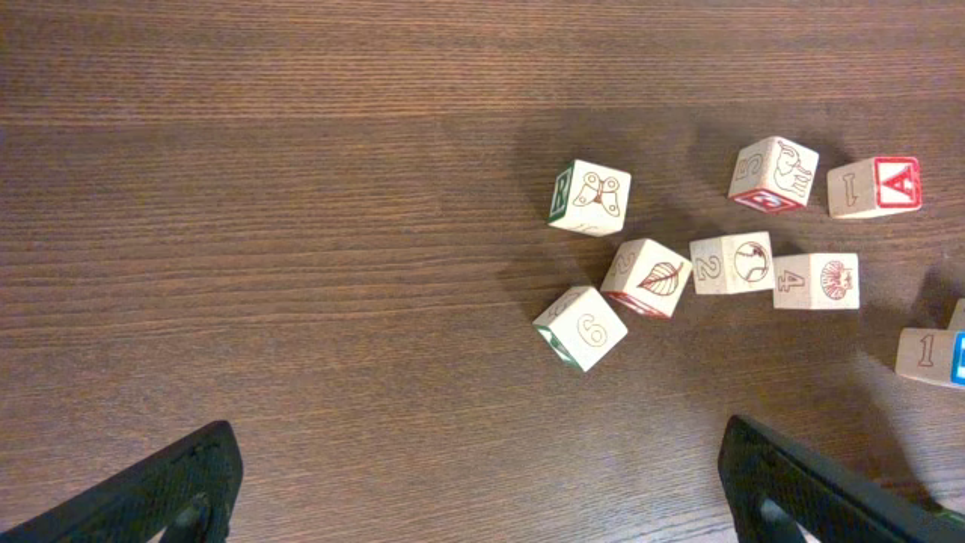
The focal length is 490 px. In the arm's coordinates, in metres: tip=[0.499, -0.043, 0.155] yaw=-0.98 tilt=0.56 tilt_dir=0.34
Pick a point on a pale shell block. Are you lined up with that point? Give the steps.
Pale shell block: at (581, 329)
Where the gripper would land: (433, 364)
Error right in the picture ≈ 0.070 m
Error up in the picture ≈ 0.019 m
Picture right, in the arm's axes = (cos(yaw), sin(yaw)) = (cos(-0.98), sin(-0.98)) = (0.557, -0.830)
Picture up, in the arm's axes = (-sin(yaw), cos(yaw)) = (0.830, 0.557)
Move = error right * picture right + error up * picture up = 0.070 * (0.557, -0.830) + 0.019 * (0.830, 0.557) = (0.055, -0.048) m
Target = tip + move = (0.499, -0.043) + (0.055, -0.048) = (0.554, -0.091) m
Distance to move = sqrt(0.055^2 + (-0.048)^2) = 0.073 m
Lined up (within 0.02 m)? 0.073 >= 0.02, so no
